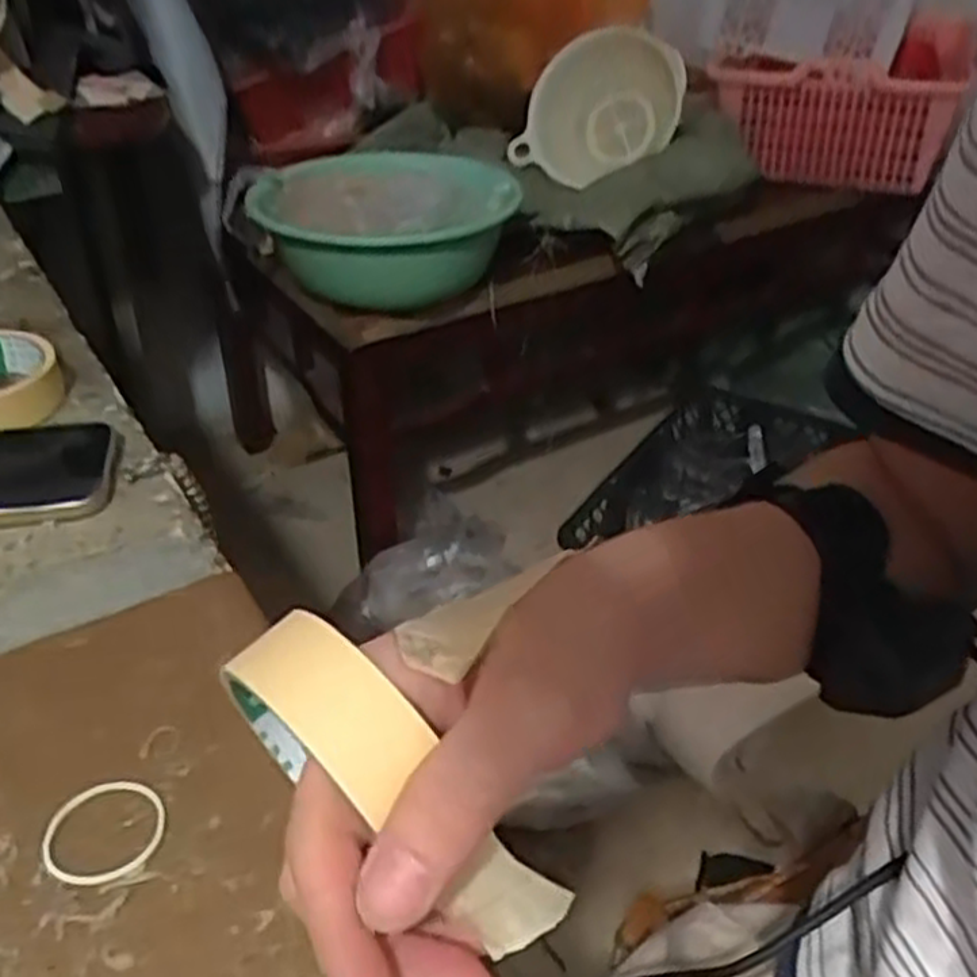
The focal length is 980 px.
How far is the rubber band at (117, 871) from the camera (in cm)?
34.0
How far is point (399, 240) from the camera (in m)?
1.147
